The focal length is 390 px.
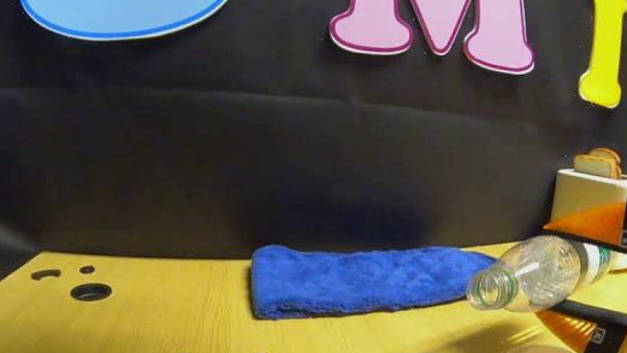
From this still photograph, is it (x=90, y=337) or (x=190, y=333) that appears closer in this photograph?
(x=90, y=337)

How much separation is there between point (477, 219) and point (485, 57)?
0.934 ft

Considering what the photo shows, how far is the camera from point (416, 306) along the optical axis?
442mm

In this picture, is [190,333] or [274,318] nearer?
[190,333]

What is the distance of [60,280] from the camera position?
0.418m

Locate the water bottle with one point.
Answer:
(531,271)

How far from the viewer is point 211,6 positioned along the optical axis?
38.1 cm

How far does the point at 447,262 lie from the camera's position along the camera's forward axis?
511mm

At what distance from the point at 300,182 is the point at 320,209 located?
5.4cm

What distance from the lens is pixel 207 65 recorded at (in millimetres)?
416

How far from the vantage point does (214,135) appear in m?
0.453

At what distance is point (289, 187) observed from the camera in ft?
1.654

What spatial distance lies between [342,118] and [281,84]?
91 mm

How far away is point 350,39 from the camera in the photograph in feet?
1.460

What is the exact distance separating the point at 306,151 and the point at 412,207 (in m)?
0.191

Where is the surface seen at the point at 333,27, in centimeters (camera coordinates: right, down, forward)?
(3.4, -20.5, 43.7)

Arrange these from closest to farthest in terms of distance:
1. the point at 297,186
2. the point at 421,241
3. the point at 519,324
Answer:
the point at 519,324
the point at 297,186
the point at 421,241

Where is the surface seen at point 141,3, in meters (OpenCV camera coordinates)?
(-0.178, -0.223, 0.353)
